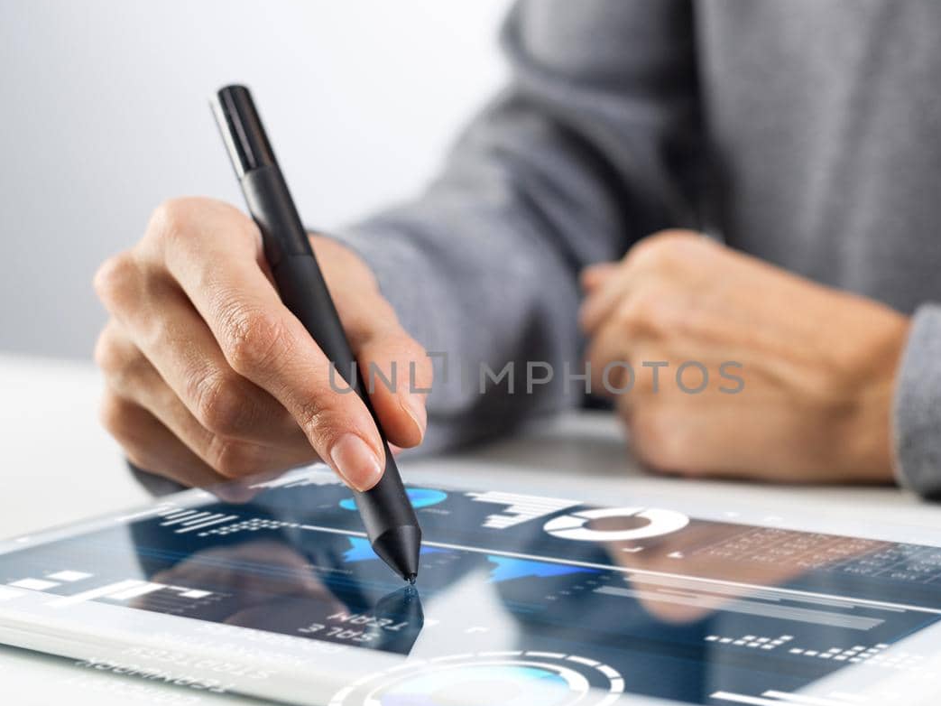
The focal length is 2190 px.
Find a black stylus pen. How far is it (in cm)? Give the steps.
Pixel: (313, 311)
Endpoints: (230, 86), (412, 580)
Size in pixels = sqrt((412 - 230)^2 + (580 - 86)^2) = 526 px
Actual size ≈ 15.3 cm
Distance = focal length * actual size / size in pixels = 2190 * 15.3 / 526 = 63.7 cm
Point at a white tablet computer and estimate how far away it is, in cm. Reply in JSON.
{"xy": [521, 614], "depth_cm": 52.4}
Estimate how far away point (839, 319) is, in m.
0.767
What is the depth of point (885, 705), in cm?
47.2
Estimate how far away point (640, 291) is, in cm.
80.5
